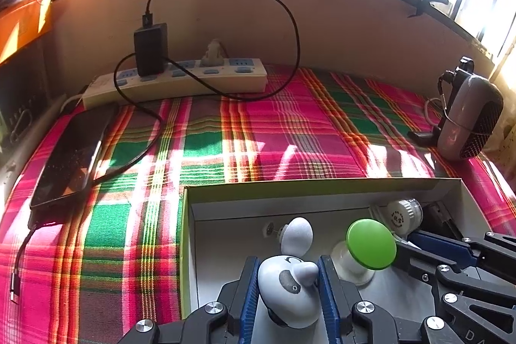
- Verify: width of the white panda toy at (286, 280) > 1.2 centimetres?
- yes
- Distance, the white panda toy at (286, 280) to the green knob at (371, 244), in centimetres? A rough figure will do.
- approximately 5 centimetres
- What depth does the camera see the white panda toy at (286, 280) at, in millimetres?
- approximately 105 millimetres
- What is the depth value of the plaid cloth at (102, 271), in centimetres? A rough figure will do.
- approximately 11 centimetres
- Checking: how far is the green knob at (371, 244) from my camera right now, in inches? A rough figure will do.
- approximately 5 inches
